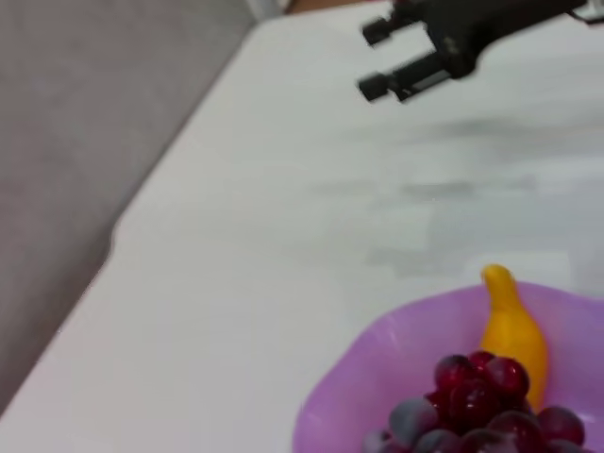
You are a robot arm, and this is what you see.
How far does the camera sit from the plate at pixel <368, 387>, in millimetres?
311 millimetres

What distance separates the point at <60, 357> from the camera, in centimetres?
48.6 centimetres

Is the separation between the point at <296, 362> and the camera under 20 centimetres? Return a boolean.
false

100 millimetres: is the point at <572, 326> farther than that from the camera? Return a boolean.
true

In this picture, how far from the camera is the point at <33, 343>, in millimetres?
521 millimetres

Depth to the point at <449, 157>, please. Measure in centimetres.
46.5 centimetres

